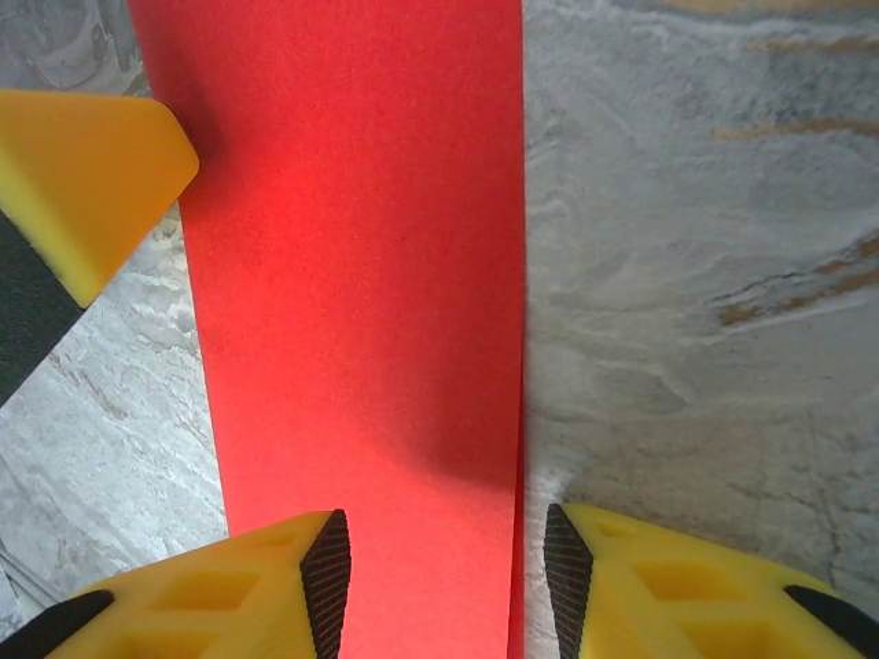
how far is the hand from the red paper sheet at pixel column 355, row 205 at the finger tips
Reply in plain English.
My estimate: 0.061 metres.
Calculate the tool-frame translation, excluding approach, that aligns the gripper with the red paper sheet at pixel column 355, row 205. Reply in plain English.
It's 0.017 metres left and 0.051 metres up in the gripper's frame.
